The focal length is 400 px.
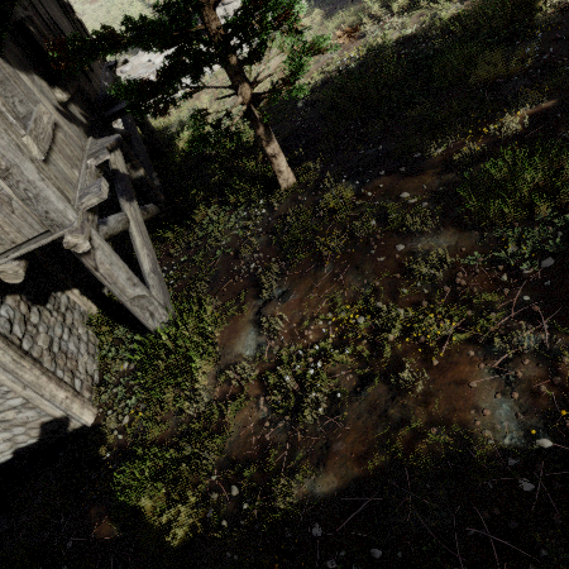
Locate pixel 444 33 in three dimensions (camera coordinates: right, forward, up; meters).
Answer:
(3.55, 9.53, 5.55)

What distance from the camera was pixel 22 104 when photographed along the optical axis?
5.67 metres

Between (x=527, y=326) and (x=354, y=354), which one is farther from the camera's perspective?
(x=354, y=354)

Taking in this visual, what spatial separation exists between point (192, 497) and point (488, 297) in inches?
169

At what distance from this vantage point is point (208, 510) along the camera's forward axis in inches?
181

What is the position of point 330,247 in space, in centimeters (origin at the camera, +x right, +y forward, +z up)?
(71, 640, 55)

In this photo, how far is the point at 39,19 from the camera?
7.92m

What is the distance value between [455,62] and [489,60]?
0.70m

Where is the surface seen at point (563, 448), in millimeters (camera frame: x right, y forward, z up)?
(2372, 3470, -1415)

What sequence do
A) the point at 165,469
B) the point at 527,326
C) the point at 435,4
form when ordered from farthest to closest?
the point at 435,4
the point at 165,469
the point at 527,326

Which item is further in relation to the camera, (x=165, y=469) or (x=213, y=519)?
(x=165, y=469)

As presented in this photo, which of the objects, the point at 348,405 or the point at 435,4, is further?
the point at 435,4

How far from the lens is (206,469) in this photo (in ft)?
16.6

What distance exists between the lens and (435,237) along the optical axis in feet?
18.5

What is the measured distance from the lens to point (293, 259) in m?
6.88

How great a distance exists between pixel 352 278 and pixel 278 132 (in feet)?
20.5

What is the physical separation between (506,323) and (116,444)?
20.0 ft

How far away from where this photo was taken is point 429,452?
153 inches

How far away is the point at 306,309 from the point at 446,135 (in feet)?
12.0

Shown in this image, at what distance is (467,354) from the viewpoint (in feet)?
14.5

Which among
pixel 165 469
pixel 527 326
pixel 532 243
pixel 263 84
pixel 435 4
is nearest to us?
pixel 527 326

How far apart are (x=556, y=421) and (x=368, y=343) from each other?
212 centimetres

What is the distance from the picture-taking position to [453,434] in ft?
12.8
